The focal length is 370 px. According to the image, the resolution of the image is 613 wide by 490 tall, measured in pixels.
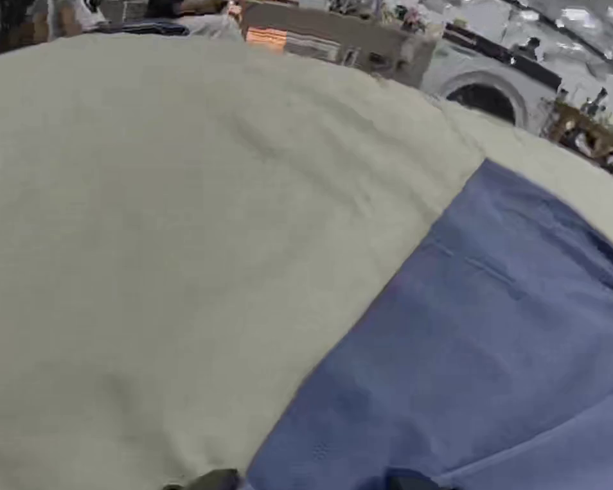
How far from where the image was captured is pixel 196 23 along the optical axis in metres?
1.428

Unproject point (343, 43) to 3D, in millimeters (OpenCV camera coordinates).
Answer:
(163, -930, 1538)

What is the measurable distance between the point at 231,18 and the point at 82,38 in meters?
0.927

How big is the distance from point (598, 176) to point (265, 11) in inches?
57.90

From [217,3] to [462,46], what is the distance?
1076 mm

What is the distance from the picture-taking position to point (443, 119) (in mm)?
581

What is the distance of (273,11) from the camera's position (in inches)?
58.04

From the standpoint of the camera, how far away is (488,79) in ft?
4.497

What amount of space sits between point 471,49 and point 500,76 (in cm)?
16.8

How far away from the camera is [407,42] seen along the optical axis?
4.677ft

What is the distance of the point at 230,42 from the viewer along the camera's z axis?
86.4cm

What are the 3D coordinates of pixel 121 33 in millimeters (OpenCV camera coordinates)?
(-470, -574, 790)

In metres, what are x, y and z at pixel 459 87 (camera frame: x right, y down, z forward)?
(0.644, -0.703, 1.427)

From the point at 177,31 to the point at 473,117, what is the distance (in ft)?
2.502

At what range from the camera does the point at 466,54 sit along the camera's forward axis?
1.331 metres

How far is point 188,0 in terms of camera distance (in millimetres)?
1401

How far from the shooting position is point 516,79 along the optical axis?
1.331 metres

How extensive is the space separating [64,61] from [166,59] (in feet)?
0.582
